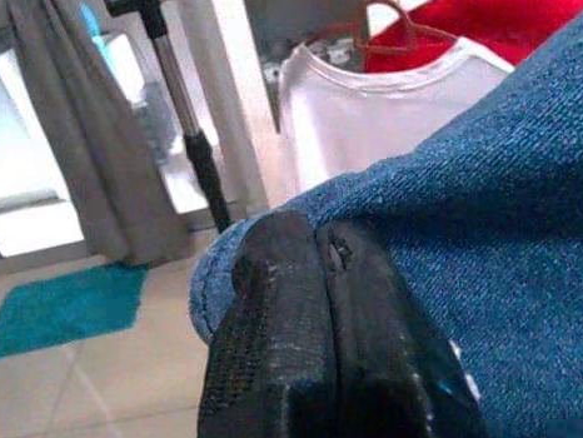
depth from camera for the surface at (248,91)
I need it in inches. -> about 40.7 inches
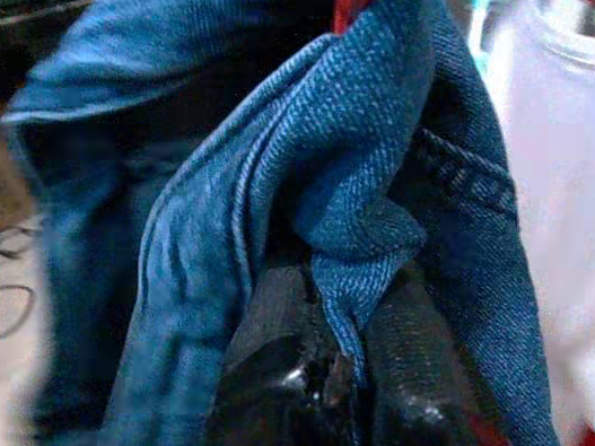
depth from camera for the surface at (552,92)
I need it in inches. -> about 15.9 inches
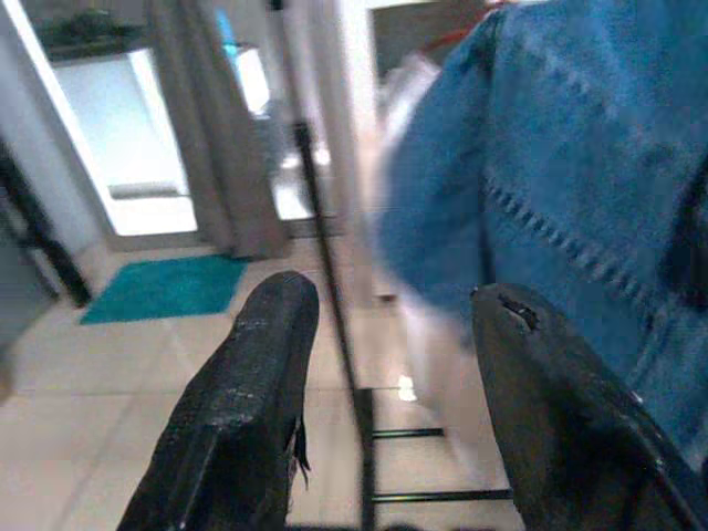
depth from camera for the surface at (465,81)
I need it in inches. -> about 9.3 inches
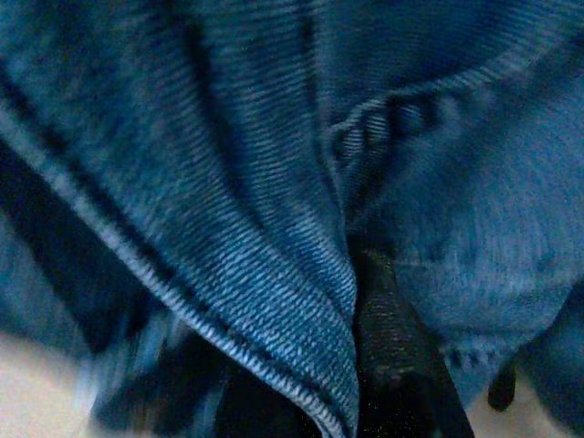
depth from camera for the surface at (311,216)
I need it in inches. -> about 2.5 inches
